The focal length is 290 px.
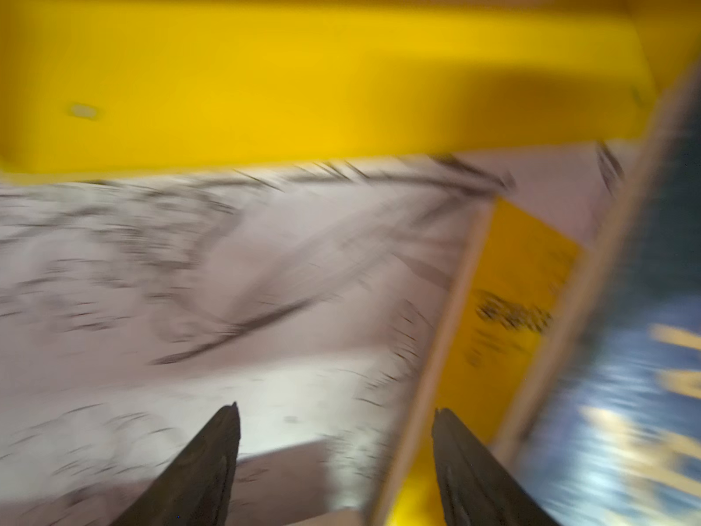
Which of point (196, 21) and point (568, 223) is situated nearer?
point (196, 21)

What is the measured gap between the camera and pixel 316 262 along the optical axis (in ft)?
0.63

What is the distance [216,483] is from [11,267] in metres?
0.18

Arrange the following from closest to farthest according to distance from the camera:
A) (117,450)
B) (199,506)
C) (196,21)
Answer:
(199,506)
(117,450)
(196,21)

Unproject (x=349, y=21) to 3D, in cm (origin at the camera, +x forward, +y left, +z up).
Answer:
(21.9, 0.1, 17.0)

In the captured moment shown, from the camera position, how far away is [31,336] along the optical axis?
151 millimetres

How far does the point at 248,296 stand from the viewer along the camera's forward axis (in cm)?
17.9

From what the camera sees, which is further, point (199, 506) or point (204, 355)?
point (204, 355)

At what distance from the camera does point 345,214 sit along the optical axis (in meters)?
0.20

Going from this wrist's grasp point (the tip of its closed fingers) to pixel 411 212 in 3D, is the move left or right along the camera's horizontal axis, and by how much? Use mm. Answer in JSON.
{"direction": "right", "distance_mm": 49}

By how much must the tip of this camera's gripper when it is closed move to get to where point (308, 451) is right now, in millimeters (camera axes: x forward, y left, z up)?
(76, 19, -52)

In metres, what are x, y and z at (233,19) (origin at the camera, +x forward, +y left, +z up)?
(0.199, 0.082, 0.159)

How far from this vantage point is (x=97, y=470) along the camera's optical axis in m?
0.15

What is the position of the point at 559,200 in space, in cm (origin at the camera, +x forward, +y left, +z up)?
(24.5, -16.6, 4.7)

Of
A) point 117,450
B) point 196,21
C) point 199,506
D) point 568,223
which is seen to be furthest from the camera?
point 568,223

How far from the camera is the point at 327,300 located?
189 millimetres

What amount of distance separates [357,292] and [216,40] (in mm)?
186

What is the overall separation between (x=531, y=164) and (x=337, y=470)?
25.3 cm

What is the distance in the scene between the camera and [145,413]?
156 mm

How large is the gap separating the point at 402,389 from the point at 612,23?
0.36 meters

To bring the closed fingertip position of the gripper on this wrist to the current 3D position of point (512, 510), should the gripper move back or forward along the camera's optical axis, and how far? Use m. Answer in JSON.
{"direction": "back", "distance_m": 0.036}

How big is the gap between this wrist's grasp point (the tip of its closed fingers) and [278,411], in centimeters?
9.0

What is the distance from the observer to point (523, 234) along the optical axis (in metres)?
0.21

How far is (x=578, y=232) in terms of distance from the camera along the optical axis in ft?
0.80

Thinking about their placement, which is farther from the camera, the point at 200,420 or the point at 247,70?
the point at 247,70

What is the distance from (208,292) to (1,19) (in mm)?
179

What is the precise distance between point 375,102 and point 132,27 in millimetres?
166
